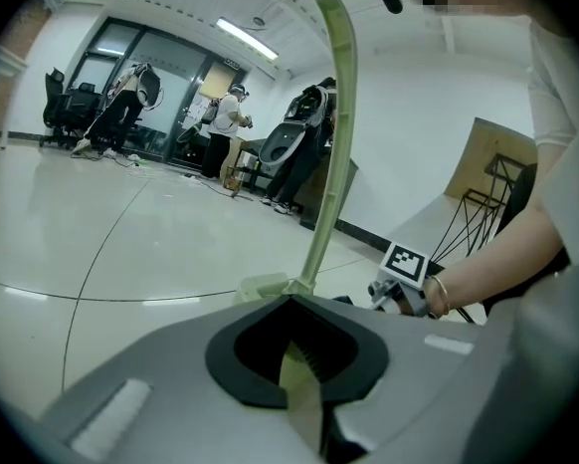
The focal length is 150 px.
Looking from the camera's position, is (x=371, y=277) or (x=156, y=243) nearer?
(x=156, y=243)

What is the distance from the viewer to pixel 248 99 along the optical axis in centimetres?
244.7

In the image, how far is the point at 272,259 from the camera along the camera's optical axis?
43.8 centimetres

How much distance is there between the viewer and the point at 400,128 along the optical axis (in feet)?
3.80

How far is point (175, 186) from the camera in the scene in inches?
32.61

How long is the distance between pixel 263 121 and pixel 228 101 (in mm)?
1437

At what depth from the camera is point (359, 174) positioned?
4.869 feet

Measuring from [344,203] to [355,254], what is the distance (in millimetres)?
902

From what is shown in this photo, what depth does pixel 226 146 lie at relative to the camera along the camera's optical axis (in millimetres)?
1938

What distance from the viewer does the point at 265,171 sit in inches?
89.97

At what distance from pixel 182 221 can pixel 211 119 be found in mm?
2112

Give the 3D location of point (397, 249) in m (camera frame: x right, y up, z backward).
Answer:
(0.173, -0.029, -0.213)

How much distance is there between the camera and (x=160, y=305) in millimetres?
159

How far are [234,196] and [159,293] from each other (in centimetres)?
117.7

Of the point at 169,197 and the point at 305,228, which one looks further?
the point at 305,228

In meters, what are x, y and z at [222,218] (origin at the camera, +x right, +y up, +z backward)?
(-0.291, 0.057, -0.615)

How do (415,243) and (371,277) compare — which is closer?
(371,277)
